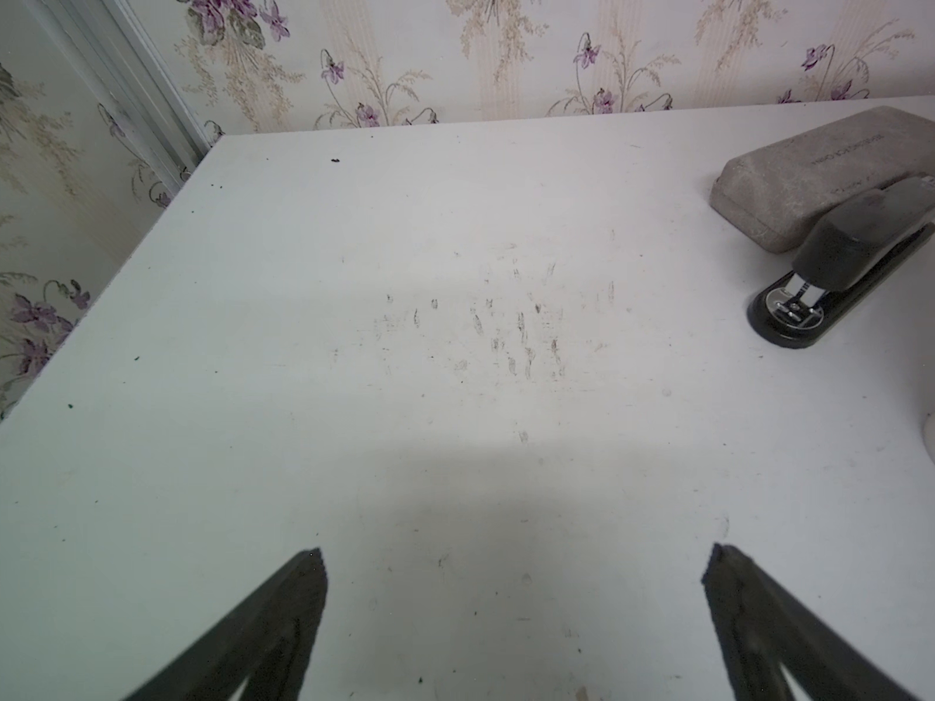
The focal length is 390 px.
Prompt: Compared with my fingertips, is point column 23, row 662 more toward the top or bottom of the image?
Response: Bottom.

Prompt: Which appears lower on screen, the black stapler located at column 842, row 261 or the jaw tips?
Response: The jaw tips.

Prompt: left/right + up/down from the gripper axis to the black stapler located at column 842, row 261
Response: Right: 14.5 centimetres, up: 4.0 centimetres.

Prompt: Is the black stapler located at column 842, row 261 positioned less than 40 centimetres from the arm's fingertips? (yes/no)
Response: Yes.

